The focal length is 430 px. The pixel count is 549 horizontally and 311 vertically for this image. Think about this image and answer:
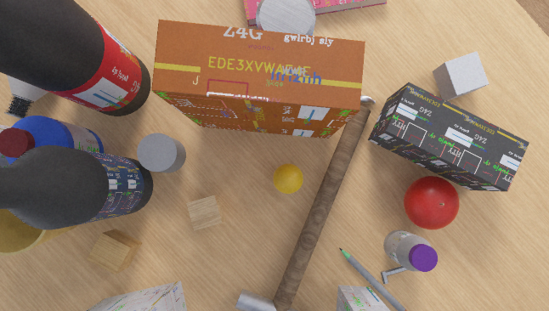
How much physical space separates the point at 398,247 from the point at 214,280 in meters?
0.246

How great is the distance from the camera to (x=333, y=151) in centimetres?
58.5

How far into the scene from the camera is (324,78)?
36.1cm

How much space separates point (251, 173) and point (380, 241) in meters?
0.200

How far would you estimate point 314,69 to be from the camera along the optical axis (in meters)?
0.362

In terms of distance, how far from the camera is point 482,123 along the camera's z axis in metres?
0.486

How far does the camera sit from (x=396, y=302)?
1.844 ft

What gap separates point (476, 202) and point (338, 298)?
0.234m

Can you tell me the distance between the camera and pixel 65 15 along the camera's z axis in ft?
1.184

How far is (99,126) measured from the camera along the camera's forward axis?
0.590 metres

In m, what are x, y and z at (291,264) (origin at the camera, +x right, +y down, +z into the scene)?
(0.022, 0.143, 0.555)

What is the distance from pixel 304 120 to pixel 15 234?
363mm

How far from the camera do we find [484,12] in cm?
59.6

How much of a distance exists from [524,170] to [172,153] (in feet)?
1.575

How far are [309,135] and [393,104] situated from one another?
11.6 cm

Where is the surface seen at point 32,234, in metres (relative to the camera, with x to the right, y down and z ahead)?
(-0.290, 0.096, 0.537)

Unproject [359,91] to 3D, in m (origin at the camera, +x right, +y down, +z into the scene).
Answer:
(0.073, -0.054, 0.360)

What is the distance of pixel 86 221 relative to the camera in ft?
1.412
